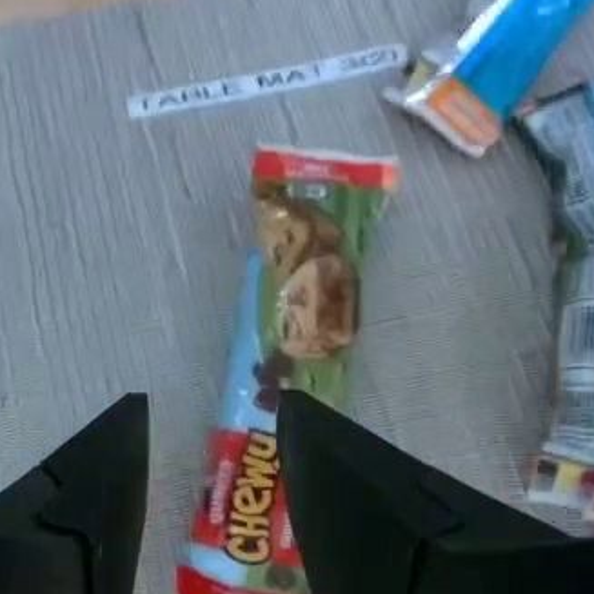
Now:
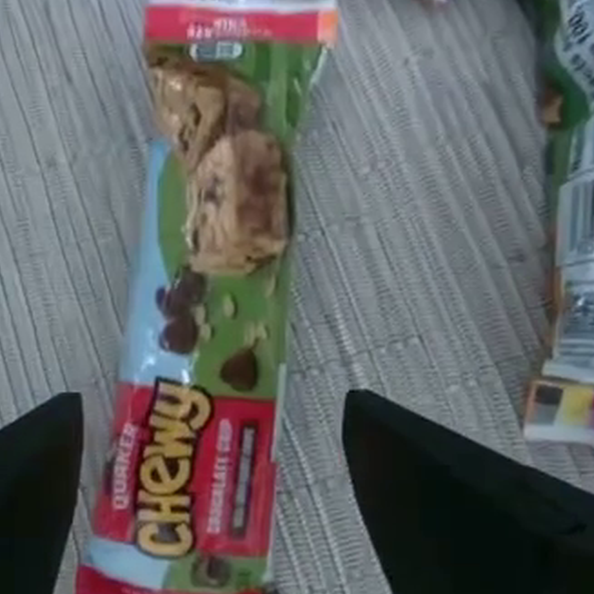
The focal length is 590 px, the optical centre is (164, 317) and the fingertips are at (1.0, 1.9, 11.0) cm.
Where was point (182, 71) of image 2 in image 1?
[281, 205]
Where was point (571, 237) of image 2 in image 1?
[569, 347]
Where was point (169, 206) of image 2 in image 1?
[264, 302]
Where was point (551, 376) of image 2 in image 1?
[549, 453]
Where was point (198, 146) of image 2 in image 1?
[290, 261]
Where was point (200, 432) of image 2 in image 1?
[280, 472]
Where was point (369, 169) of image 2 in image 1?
[416, 285]
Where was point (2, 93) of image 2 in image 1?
[136, 203]
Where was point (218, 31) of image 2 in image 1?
[308, 174]
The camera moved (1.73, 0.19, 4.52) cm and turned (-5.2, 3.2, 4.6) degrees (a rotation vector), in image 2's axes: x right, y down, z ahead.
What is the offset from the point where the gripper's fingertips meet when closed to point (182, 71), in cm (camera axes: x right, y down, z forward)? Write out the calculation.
Same point in image 1: (281, 205)
Lens distortion: small
With the camera's turn undone = (281, 205) rotated by (5.2, -3.2, -4.6) degrees = (238, 142)
Shift in y = 142 - 71 = 71 px
Pixels from centre = 142 - 317 = -175 px
Depth = (focal length · move down - pixels from centre · move ahead) / shift = (590 · 0.19 - (-175) · 4.52) / 71 = (112.1 - (-791)) / 71 = 903.1 / 71 = 12.7 cm
Right of the camera = (x - centre x) · depth / focal length = (182 - 164) · 12.7 / 590 = 0.4 cm
Down from the camera = (y - centre y) · depth / focal length = (71 - 317) · 12.7 / 590 = -5.3 cm
Offset = (right, down, depth) - fingertips = (0.4, -5.3, 12.7) - (1.0, 1.9, 11.0) = (-0.6, -7.2, 1.7) cm
Between the fingers? no
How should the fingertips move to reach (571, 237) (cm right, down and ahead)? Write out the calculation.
Same point in image 1: (569, 347)
Lens distortion: small
With the camera's turn undone = (569, 347) rotated by (5.2, -3.2, -4.6) degrees = (522, 263)
Shift in x = 522 - 571 = -49 px
Pixels from centre = 522 - 164 = 358 px
Depth = (focal length · move right - pixels from centre · move ahead) / shift = (590 · 1.73 - 358 · 4.52) / (-49) = (1020.7 - 1618.16) / (-49) = -597.46 / (-49) = 12.2 cm
Right of the camera = (x - centre x) · depth / focal length = (571 - 164) · 12.2 / 590 = 8.4 cm
Down from the camera = (y - centre y) · depth / focal length = (237 - 317) · 12.2 / 590 = -1.7 cm
Offset = (right, down, depth) - fingertips = (8.4, -1.7, 12.2) - (1.0, 1.9, 11.0) = (7.4, -3.6, 1.2) cm
Between the fingers? no
